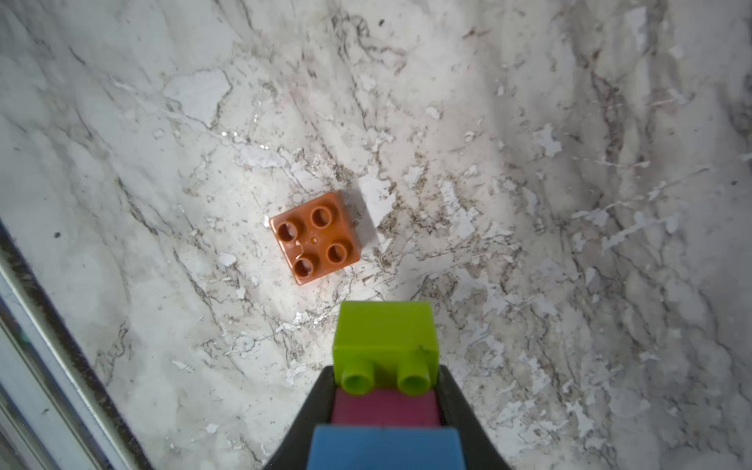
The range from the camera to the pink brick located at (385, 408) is 75 millimetres.
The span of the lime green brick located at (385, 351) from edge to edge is 30 millimetres.
